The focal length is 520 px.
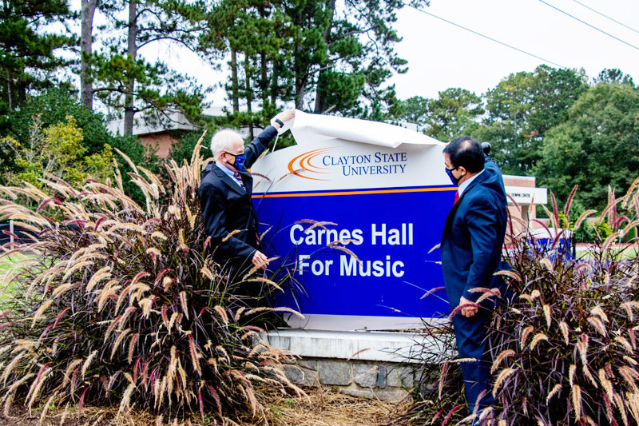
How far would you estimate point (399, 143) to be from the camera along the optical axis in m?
4.16

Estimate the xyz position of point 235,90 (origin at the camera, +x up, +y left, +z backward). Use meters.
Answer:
(5.36, 3.70, -22.95)

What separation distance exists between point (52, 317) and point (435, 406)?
272 centimetres

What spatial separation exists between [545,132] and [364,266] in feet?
224

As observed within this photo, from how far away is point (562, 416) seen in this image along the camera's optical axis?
2.86 metres

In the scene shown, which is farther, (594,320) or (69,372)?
(69,372)

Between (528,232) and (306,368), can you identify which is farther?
(306,368)

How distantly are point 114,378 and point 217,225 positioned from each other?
1.18m

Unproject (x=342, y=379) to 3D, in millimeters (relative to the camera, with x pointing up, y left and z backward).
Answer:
(-1293, -177, -4070)

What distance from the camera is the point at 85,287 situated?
3730 mm

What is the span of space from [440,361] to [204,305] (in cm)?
163

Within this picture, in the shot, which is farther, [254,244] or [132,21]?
[132,21]

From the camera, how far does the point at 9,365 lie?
3.38 metres

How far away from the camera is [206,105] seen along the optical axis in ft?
75.1

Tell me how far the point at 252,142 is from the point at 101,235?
4.88 feet

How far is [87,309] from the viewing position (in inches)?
141

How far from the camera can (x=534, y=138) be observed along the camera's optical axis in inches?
2650

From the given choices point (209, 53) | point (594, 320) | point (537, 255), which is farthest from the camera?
point (209, 53)

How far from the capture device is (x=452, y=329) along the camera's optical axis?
3.45m

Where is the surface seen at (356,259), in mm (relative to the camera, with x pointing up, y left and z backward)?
(-383, -307, -4320)

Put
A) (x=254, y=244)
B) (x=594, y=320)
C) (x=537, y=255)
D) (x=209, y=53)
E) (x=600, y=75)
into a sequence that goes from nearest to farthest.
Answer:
(x=594, y=320) → (x=537, y=255) → (x=254, y=244) → (x=209, y=53) → (x=600, y=75)

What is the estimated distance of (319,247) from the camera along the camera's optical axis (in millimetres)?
4438

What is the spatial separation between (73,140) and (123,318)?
15.8 meters
